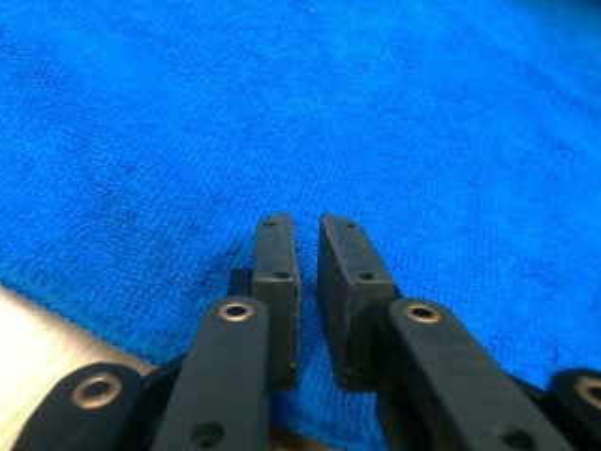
Which lies at a shorter distance from the camera: the spot at pixel <359, 378> or the spot at pixel <402, 21>? Reply in plain English.
=> The spot at pixel <359, 378> is closest.
Say the depth of the spot at pixel <162, 68>. A rough figure will do. Reply in plain English.
=> Roughly 0.14 m.
Depth difference? the spot at pixel <526, 27> vs. the spot at pixel <354, 297>. A rough figure will do. Reply in plain English.
=> Around 0.16 m deeper.
Find the depth of the spot at pixel <107, 194>. A rough figure will do. Reply in plain English.
=> It's about 0.10 m away.
Calculate the distance from the spot at pixel <15, 64> to the spot at pixel <359, 378>. A rough figure will do. Reply in plain English.
=> That's roughly 0.12 m.
From this vantage point, how far off is the spot at pixel <15, 64>? A rough figure will do. Reply in plain English.
=> I'd say 0.11 m.
how far is it the spot at pixel <107, 194> to the spot at pixel <526, 27>
A rough figure will do. Reply in plain English.
=> It's about 0.25 m.
How far is it from the spot at pixel <402, 21> over to the spot at pixel <162, 68>? A rough figure will do. Reply in plain English.
=> roughly 0.12 m
